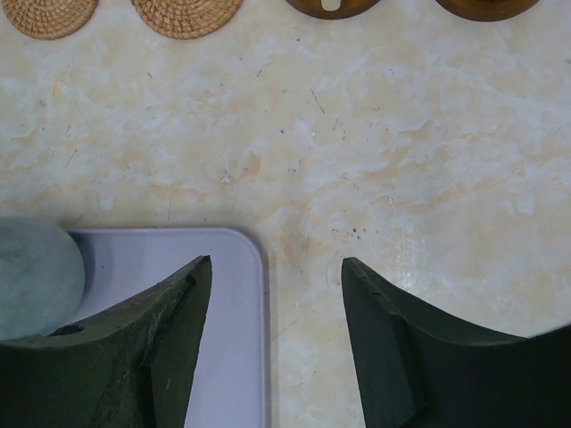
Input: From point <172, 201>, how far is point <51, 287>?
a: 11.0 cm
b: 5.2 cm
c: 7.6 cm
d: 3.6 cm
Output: a
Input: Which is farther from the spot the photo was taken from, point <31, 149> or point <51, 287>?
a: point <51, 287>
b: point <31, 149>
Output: b
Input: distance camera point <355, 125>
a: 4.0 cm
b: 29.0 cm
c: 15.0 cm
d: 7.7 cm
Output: b
